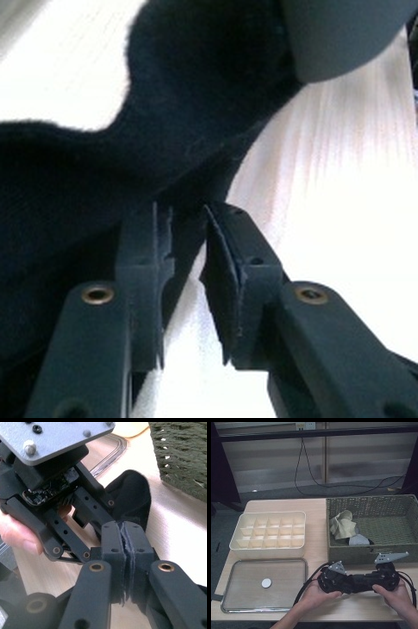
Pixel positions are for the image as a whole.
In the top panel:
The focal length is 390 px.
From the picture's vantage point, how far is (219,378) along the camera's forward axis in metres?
0.104

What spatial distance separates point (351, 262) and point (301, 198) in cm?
2.7

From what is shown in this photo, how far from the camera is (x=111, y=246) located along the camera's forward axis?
88 millimetres

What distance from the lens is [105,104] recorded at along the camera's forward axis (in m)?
0.129

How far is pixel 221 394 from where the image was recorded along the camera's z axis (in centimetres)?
10.2

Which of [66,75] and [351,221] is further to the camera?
[351,221]

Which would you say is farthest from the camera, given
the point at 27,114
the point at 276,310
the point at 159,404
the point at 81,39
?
the point at 81,39

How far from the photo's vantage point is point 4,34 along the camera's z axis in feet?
0.411

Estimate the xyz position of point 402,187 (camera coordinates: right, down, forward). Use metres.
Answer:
(0.078, -0.009, 0.172)

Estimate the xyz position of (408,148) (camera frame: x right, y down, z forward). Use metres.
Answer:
(0.086, -0.027, 0.186)

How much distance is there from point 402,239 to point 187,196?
9.4cm

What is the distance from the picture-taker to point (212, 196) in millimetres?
112

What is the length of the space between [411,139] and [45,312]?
17.6cm

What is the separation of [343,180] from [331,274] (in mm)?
42

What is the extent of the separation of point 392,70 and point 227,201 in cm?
14.5

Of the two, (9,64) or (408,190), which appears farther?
(408,190)

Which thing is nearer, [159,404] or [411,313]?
[159,404]

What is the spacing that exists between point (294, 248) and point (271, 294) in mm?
63

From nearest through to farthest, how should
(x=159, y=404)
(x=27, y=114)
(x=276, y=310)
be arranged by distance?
(x=276, y=310) < (x=159, y=404) < (x=27, y=114)

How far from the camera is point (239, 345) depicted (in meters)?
0.075

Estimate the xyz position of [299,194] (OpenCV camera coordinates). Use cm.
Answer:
(3.2, -0.5, 14.7)

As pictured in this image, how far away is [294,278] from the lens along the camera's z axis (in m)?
0.126

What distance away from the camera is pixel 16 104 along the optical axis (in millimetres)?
115
